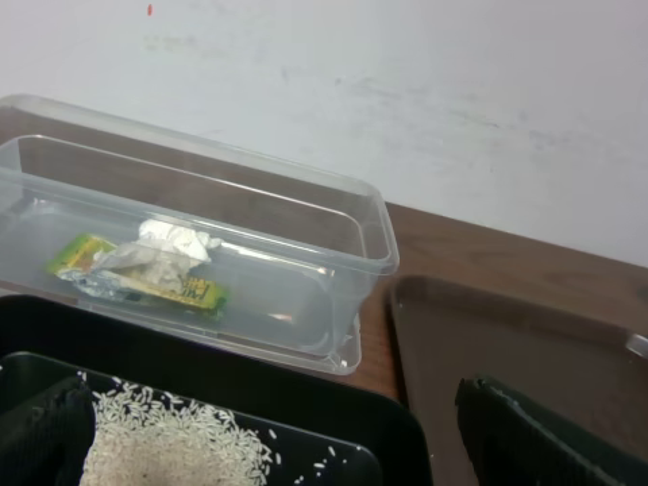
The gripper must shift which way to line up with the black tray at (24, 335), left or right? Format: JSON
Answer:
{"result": "left"}
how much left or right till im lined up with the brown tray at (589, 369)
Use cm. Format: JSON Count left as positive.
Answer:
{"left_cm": -29.5}
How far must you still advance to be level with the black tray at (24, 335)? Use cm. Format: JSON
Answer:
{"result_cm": 15.1}
